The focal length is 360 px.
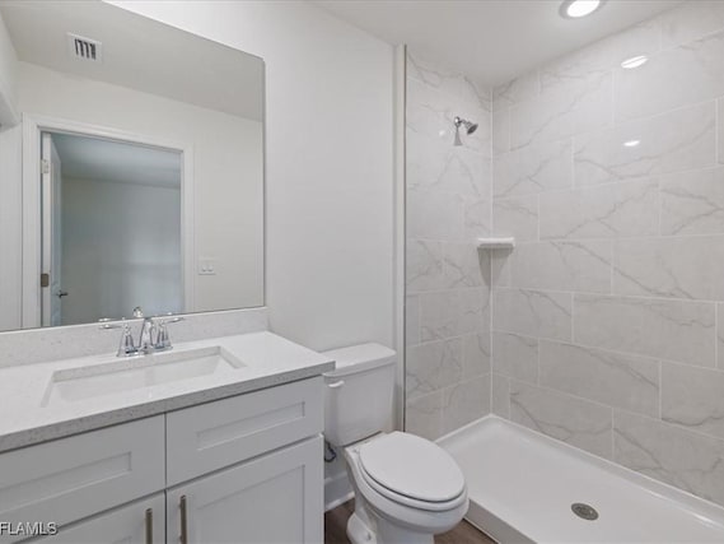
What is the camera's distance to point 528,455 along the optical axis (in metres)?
1.99

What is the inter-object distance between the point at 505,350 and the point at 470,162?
3.94ft

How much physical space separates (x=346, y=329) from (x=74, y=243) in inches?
42.2

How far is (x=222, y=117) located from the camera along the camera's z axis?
1436 mm

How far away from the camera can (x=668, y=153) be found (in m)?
1.56

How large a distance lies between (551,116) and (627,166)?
0.52 meters

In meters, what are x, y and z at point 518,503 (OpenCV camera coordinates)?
(0.71, 1.05, 1.60)

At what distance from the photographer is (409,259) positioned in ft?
6.24

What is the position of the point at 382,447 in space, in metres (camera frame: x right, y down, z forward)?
(0.08, 0.69, 1.41)

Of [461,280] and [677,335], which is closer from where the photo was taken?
[677,335]

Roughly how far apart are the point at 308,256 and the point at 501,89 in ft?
5.56

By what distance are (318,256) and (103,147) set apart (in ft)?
2.78

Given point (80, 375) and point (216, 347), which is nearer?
point (80, 375)

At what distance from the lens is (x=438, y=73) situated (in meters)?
2.02

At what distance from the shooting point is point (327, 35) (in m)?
1.66

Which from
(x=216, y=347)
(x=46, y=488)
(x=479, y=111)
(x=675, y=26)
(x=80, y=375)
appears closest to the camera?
(x=46, y=488)

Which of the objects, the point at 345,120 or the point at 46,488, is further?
the point at 345,120

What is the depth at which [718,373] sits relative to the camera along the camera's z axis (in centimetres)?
144

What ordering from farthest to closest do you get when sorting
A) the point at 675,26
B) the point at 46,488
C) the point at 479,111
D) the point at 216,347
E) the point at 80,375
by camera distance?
the point at 479,111
the point at 675,26
the point at 216,347
the point at 80,375
the point at 46,488

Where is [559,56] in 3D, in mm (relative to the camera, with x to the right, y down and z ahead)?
(1093, -1187, 1941)

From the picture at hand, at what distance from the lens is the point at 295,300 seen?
1582 mm

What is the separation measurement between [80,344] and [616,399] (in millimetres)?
2271

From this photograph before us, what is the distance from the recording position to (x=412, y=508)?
1.14 m
